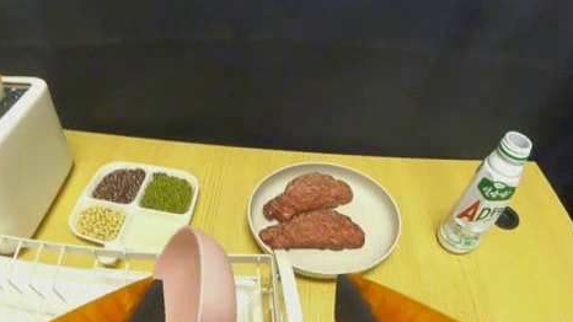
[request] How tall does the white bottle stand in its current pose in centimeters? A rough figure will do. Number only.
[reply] 20
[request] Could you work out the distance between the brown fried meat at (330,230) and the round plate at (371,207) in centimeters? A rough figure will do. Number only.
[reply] 9
